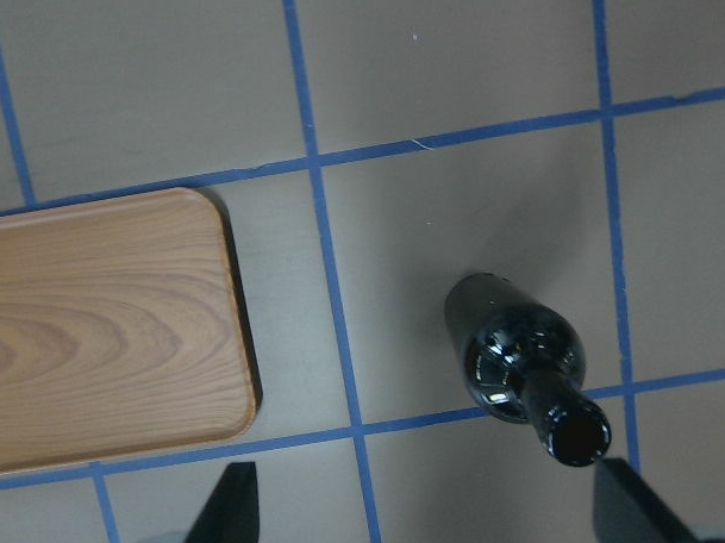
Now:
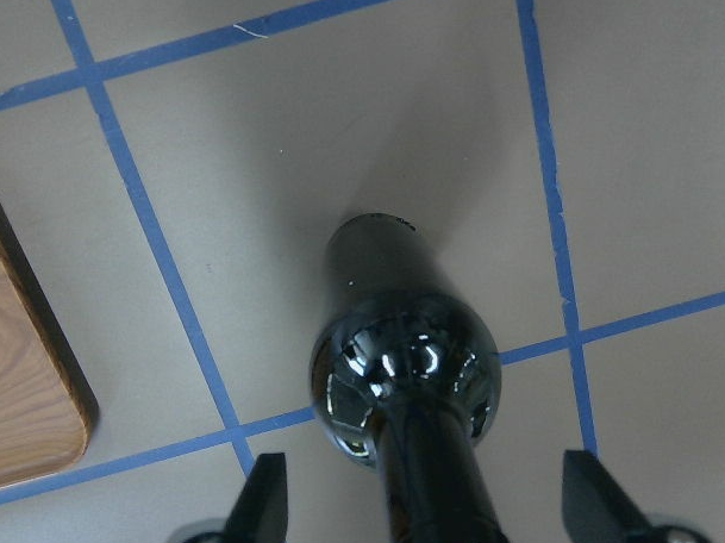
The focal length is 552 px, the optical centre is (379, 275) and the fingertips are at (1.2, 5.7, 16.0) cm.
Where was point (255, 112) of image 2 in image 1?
[416, 197]
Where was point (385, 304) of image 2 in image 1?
[512, 314]
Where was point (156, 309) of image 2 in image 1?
[320, 325]
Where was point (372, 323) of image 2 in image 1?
[504, 324]
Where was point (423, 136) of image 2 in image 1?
[527, 224]
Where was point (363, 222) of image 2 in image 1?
[479, 277]
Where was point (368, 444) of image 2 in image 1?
[508, 394]
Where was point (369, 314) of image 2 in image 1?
[502, 320]
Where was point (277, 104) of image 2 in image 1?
[432, 193]
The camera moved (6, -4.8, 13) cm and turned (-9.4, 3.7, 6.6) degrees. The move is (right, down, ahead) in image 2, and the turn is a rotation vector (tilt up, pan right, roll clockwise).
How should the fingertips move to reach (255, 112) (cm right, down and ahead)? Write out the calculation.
Same point in image 1: (416, 197)
Lens distortion: small
Without the rotation = (416, 197) rotated by (9.4, -3.7, -6.6) degrees = (366, 100)
Shift in x = 366 - 255 = 111 px
Pixels from centre = 366 - 379 = -13 px
Depth = (focal length * move right - pixels from centre * move ahead) / shift = (552 * 6 - (-13) * 13) / 111 = (3312 - (-169)) / 111 = 3481 / 111 = 31.4 cm
Right of the camera = (x - centre x) * depth / focal length = (255 - 379) * 31.4 / 552 = -7.1 cm
Down from the camera = (y - centre y) * depth / focal length = (112 - 275) * 31.4 / 552 = -9.3 cm
Offset = (right, down, depth) - fingertips = (-7.1, -9.3, 31.4) - (1.2, 5.7, 16.0) = (-8.3, -15.0, 15.4) cm
Would the fingertips close on that exact spot? no
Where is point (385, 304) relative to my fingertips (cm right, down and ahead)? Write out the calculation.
Same point in image 1: (512, 314)
Lens distortion: small
Without the rotation = (512, 314) rotated by (9.4, -3.7, -6.6) degrees = (474, 210)
Shift in y = 210 - 304 = -94 px
Pixels from centre = 210 - 275 = -65 px
Depth = (focal length * move down - pixels from centre * move ahead) / shift = (552 * (-4.8) - (-65) * 13) / (-94) = (-2649.6 - (-845)) / (-94) = -1804.6 / (-94) = 19.2 cm
Right of the camera = (x - centre x) * depth / focal length = (385 - 379) * 19.2 / 552 = 0.2 cm
Down from the camera = (y - centre y) * depth / focal length = (304 - 275) * 19.2 / 552 = 1.0 cm
Offset = (right, down, depth) - fingertips = (0.2, 1.0, 19.2) - (1.2, 5.7, 16.0) = (-1.0, -4.7, 3.2) cm
Would the fingertips close on that exact spot? no
